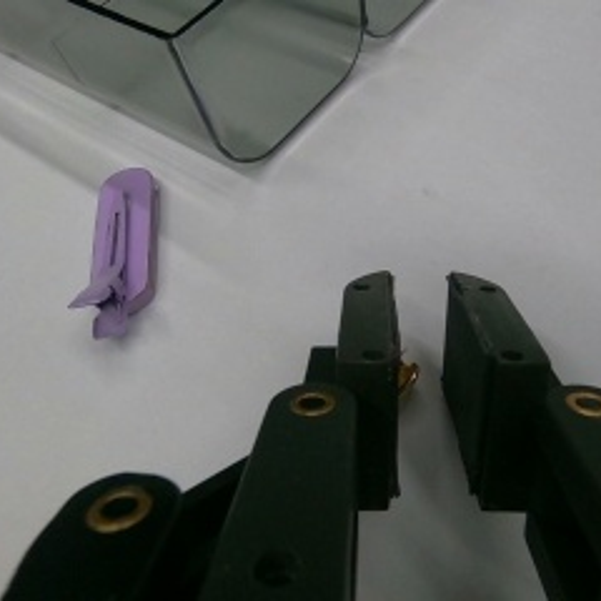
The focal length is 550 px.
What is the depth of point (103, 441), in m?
0.116
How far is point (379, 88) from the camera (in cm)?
16.1
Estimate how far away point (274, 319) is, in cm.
12.6
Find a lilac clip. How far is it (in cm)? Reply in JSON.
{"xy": [118, 291], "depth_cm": 12.5}
